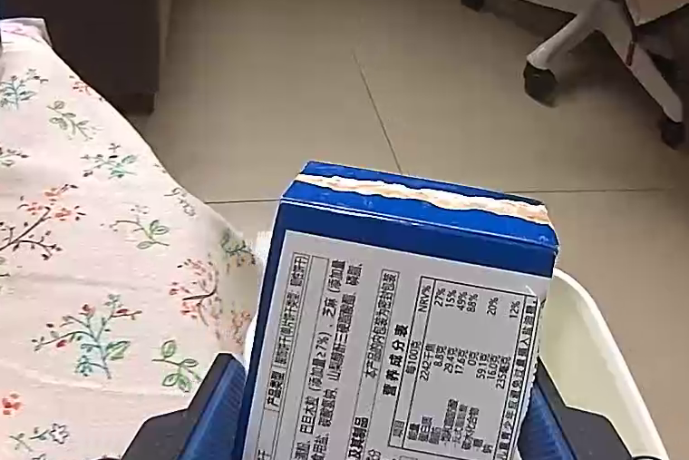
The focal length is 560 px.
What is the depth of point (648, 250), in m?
0.81
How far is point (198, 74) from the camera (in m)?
0.79
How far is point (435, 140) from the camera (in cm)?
83.5
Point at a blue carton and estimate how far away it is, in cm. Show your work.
Pixel: (395, 346)
Endpoints: (247, 381), (517, 431)
Apparent size = sqrt((517 - 247)^2 + (431 - 381)^2) = 275 px
Real size ≈ 5.3 cm
Distance from the camera = focal length * real size / apparent size = 560 * 5.3 / 275 = 10.8 cm
